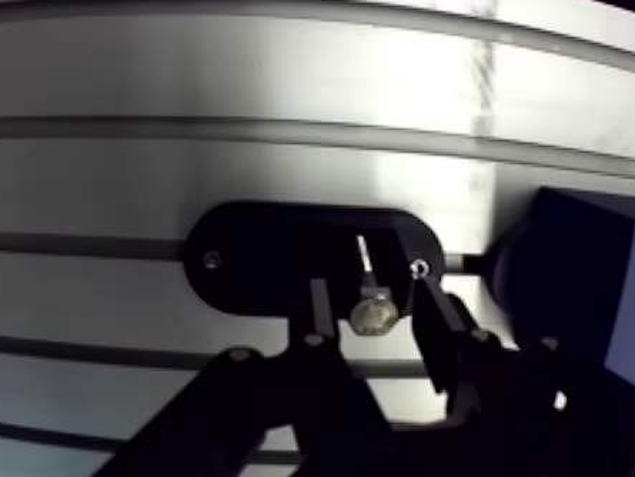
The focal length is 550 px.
### is the spot at x=171, y=177 more distant from the lens than the bolt located at x=373, y=316
Format: JSON
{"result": true}

### what depth is the spot at x=561, y=6 at
Use centimeters. Format: JSON
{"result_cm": 21}

### I need the actual distance from the spot at x=169, y=110 to the spot at x=107, y=0, not the on-screen one. Use centimeters. Format: JSON
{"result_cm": 5}

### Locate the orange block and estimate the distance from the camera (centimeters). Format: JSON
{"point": null, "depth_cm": null}

### What depth would a depth sensor at the camera report for the blue block, in centimeters? Format: JSON
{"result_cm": 18}

